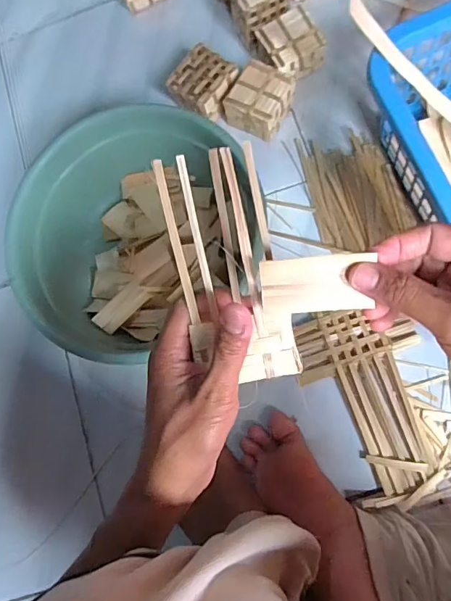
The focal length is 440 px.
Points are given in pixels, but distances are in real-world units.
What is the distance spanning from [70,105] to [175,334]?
516mm

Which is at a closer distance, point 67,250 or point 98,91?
point 67,250

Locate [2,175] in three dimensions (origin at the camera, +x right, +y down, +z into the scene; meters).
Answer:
(-0.325, -0.184, 0.664)

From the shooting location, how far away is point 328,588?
1.442 feet

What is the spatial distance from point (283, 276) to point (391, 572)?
0.364 meters

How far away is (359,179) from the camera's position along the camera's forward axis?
0.576 metres

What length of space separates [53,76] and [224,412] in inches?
24.62

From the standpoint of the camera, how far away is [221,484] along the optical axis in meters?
0.534

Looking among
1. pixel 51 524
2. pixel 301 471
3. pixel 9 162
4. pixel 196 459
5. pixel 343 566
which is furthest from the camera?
pixel 9 162

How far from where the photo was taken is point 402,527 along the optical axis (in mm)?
482

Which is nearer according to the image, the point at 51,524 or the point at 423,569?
the point at 423,569

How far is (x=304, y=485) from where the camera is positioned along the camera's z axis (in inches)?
19.56

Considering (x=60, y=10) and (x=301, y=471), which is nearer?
(x=301, y=471)

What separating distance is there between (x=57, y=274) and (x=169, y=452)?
377 millimetres

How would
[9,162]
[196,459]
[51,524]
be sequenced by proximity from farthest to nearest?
[9,162], [51,524], [196,459]

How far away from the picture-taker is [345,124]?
23.54 inches

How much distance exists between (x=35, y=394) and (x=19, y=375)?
3.5 cm

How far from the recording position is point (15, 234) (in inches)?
20.87

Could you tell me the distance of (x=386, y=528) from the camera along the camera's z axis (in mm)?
481

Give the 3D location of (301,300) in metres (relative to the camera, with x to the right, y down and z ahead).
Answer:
(0.049, 0.000, 0.283)

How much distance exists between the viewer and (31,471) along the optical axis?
60.1cm

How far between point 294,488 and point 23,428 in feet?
1.212

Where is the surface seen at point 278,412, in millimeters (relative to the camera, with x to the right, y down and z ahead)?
(67, 140, 552)
